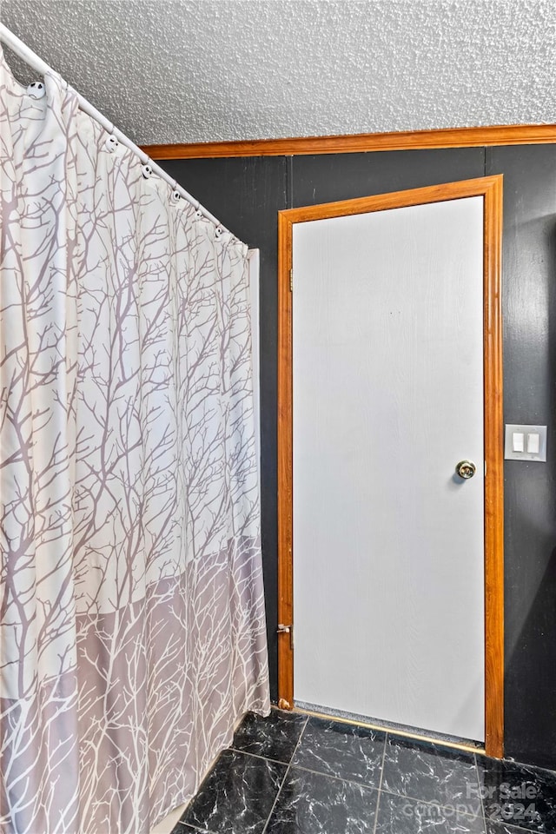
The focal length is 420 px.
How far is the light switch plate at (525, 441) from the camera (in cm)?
152.2
